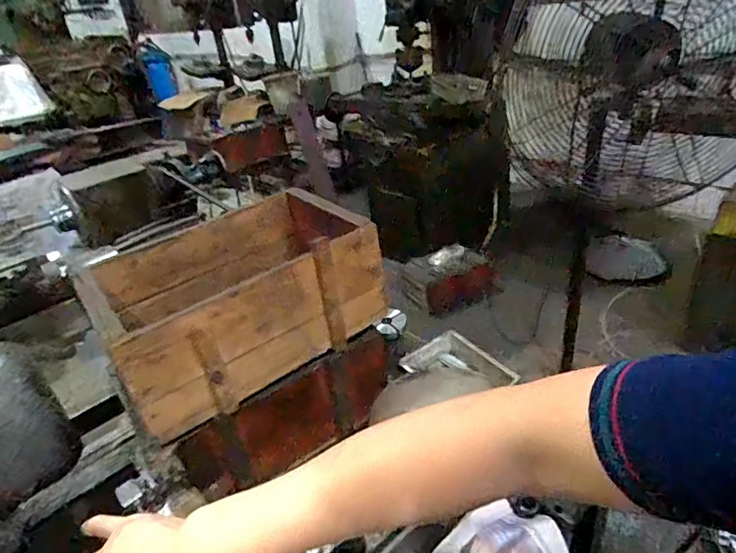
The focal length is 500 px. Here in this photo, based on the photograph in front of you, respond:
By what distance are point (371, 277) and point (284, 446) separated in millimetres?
271

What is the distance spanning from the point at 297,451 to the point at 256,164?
6.470 feet

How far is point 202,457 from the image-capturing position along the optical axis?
63.9 cm

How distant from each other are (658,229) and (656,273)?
246 millimetres

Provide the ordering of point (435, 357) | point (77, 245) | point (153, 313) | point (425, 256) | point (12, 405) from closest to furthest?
point (12, 405), point (153, 313), point (435, 357), point (77, 245), point (425, 256)

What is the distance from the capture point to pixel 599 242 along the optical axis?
7.166ft

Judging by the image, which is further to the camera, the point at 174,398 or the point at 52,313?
the point at 52,313

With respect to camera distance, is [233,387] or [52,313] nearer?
[233,387]

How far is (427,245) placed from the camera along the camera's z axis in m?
2.58

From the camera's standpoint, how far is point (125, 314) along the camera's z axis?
2.378 feet

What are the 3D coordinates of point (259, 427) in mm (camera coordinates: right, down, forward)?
(-150, 208, 686)

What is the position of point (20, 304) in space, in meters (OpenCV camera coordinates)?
(-0.766, 0.063, 1.098)

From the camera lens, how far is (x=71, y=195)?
1177 mm

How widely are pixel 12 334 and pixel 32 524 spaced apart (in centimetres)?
54.7

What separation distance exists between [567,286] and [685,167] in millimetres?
594

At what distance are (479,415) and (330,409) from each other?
1.551ft

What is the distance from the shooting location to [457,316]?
234.5 centimetres

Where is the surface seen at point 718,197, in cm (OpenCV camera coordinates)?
(132.6, -29.8, 188.5)

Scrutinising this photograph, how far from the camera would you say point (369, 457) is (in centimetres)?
30.7

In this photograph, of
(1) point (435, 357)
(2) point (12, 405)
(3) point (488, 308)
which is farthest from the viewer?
(3) point (488, 308)

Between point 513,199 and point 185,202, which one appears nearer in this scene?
point 185,202

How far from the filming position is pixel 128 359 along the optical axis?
0.53m

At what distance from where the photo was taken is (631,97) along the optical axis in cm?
123.4
